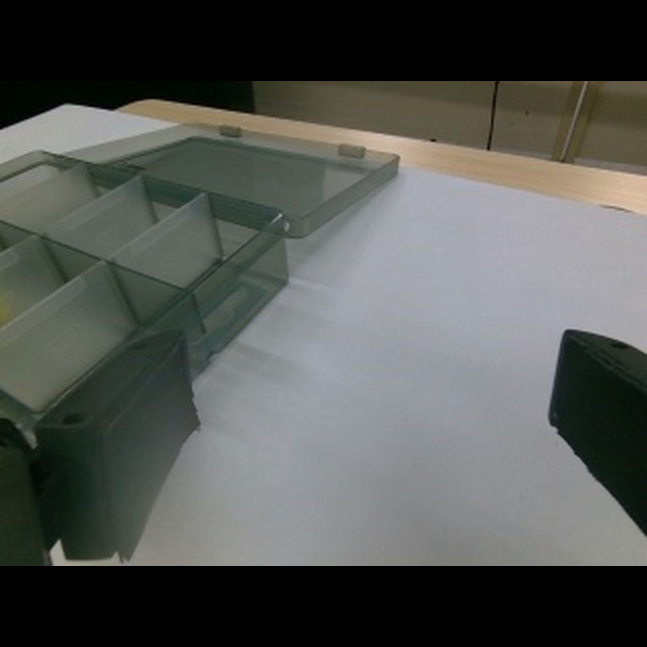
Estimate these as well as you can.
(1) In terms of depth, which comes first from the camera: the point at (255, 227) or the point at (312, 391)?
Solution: the point at (312, 391)
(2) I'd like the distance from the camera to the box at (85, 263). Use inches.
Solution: ~7.7 inches
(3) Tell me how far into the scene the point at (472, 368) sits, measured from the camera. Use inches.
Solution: ~7.2 inches
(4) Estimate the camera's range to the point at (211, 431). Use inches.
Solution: ~6.7 inches
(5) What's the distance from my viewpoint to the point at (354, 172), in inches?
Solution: ~12.2 inches
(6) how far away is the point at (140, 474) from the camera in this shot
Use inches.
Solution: ~2.8 inches
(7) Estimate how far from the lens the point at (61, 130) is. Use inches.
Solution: ~16.8 inches
